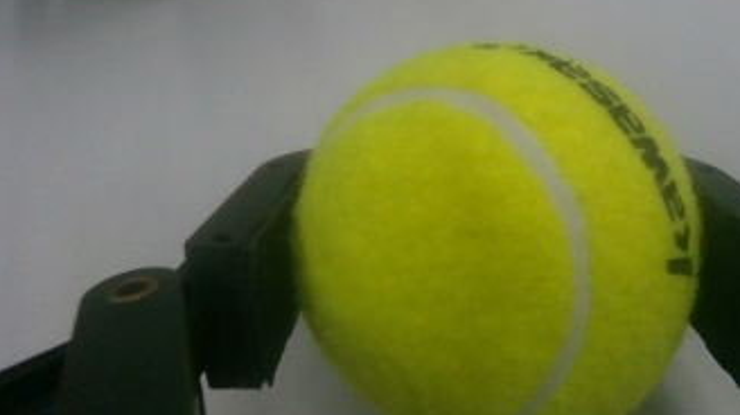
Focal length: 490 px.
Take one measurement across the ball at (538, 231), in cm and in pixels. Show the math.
Physical size ≈ 5.8 cm
Edge pixels: (296, 231), (698, 231)
Size in pixels = 698 − 296 = 402 px
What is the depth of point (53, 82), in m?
0.165
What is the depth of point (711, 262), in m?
0.078
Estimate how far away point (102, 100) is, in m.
0.160
